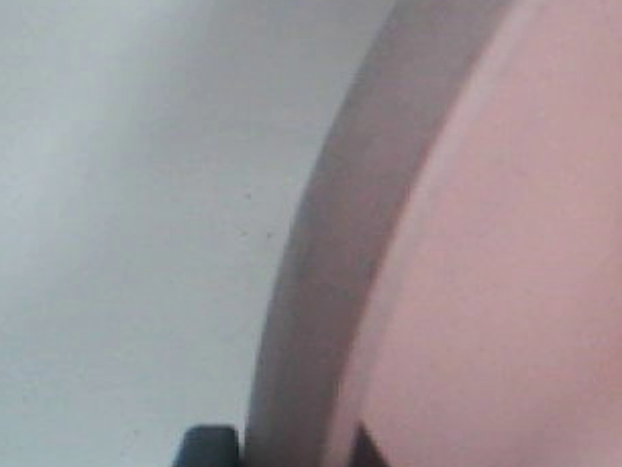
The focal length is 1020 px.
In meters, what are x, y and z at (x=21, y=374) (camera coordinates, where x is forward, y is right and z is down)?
(0.224, -0.064, 0.031)

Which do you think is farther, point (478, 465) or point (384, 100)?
point (478, 465)

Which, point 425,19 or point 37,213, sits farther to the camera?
point 37,213

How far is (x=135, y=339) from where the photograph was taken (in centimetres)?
23.8

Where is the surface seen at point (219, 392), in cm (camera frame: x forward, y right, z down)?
(25.8, -2.3, 4.0)

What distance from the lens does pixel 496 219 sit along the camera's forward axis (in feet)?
0.418

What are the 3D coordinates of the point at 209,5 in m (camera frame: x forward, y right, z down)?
(0.219, -0.022, -0.049)

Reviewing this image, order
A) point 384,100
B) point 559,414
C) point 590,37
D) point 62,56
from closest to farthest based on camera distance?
point 384,100 < point 590,37 < point 559,414 < point 62,56

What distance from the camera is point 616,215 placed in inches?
5.65

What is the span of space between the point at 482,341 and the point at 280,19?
120mm

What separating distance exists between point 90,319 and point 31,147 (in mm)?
44

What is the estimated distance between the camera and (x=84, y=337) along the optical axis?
0.755 ft

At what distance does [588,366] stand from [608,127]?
0.036 metres

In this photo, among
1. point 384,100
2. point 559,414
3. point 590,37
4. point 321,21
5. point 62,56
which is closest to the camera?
point 384,100

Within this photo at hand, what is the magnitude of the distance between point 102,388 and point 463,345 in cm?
12.9

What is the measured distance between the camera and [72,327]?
0.227 metres

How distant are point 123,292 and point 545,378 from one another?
116 millimetres

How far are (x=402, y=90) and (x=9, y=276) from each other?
0.143 meters

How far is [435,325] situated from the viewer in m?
0.126

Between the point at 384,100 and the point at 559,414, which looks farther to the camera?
the point at 559,414

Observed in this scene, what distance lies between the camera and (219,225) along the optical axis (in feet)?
0.789

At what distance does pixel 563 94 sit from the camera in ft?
0.415

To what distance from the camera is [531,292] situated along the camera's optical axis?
0.137 meters
